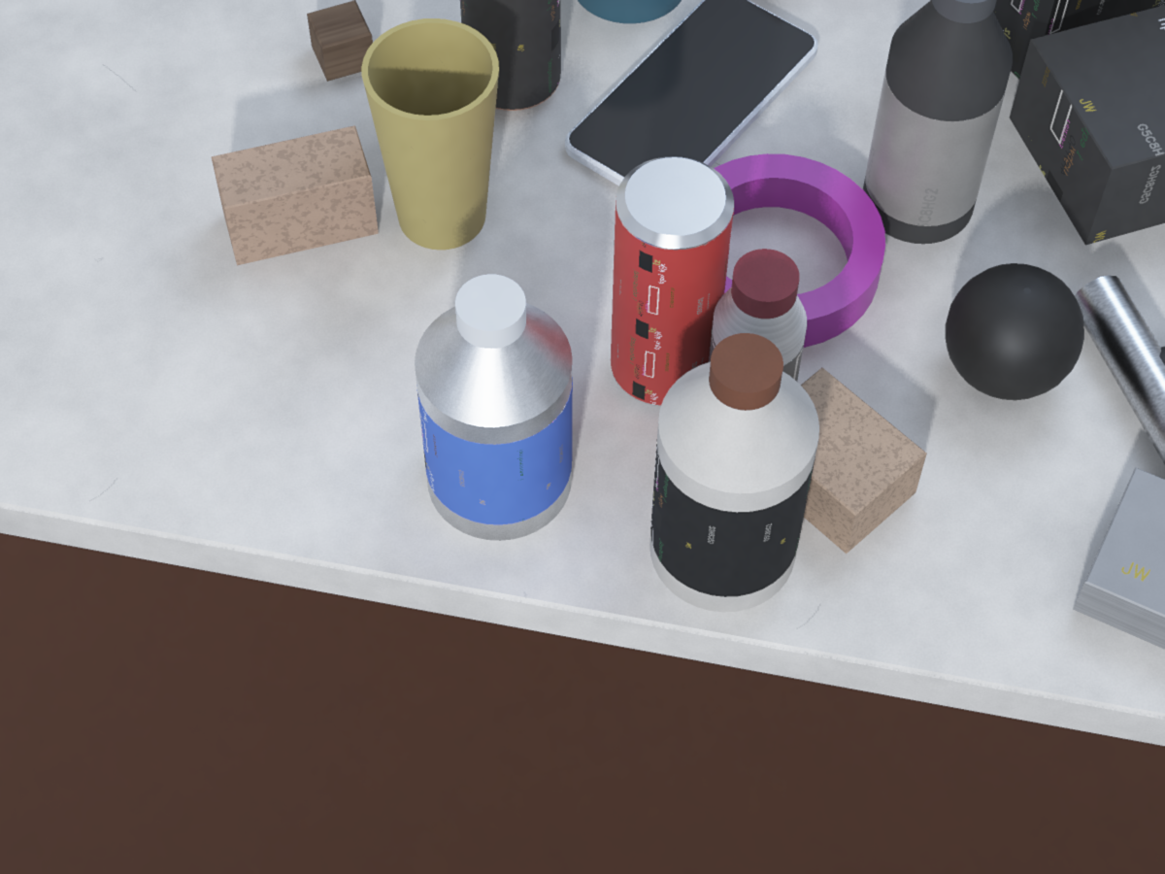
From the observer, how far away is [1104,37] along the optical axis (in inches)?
41.79

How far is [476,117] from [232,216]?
13.9 centimetres

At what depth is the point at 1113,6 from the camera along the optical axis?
1.106 m

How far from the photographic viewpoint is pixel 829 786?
1887 millimetres

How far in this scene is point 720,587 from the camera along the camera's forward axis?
0.928 metres

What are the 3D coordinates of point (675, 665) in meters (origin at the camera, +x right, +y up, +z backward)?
(0.089, -0.219, -1.953)

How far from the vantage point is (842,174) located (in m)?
1.060

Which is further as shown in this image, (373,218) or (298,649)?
(298,649)

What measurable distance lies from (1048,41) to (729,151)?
17.6 cm

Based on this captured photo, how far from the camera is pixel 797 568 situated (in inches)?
37.82

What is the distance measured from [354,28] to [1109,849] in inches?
44.54

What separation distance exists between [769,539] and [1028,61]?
334 mm

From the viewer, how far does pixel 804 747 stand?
1908 mm

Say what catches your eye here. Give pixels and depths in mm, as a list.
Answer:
- bottle [732, 477]: 856 mm
- block [339, 39]: 1103 mm

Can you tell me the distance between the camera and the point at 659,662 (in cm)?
195.4

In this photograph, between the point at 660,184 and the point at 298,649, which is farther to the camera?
the point at 298,649

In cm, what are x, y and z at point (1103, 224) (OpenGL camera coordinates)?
(26.9, 11.0, -105.4)
